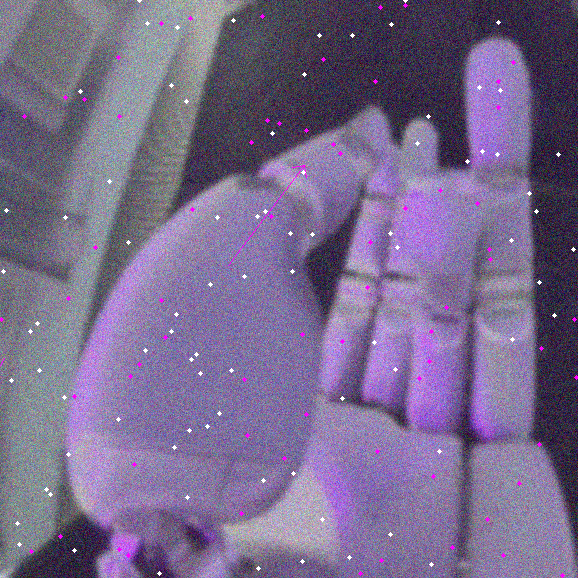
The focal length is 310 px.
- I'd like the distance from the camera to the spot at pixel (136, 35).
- It's roughly 1.61 m from the lens.
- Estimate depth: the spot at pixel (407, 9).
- Depth: 0.80 m.
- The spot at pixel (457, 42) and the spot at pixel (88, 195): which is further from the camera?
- It would be the spot at pixel (88, 195).
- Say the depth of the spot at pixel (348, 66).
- Roughly 0.86 m.
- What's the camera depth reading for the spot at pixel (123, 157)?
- Roughly 1.32 m from the viewpoint.
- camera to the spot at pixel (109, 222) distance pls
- The camera is 1.25 m from the spot at pixel (109, 222).
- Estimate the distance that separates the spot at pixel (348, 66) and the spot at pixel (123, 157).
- roughly 1.13 m
